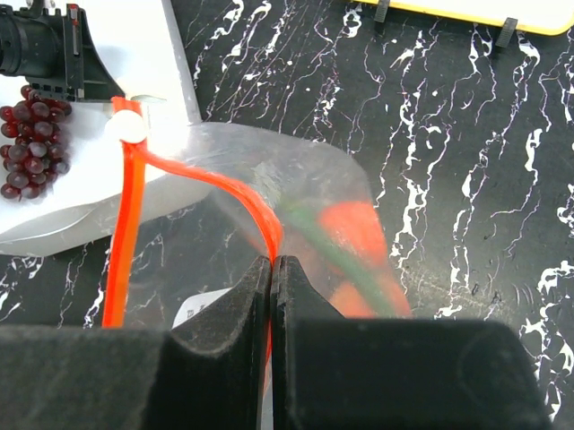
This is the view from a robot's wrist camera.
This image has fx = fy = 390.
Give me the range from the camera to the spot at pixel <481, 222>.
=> 41.3 cm.
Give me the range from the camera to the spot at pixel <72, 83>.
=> 41.9 cm.
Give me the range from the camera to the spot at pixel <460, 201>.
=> 42.3 cm.
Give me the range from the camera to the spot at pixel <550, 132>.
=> 42.3 cm.
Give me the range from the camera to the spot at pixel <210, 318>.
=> 8.7 cm.
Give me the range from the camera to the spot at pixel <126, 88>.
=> 54.4 cm.
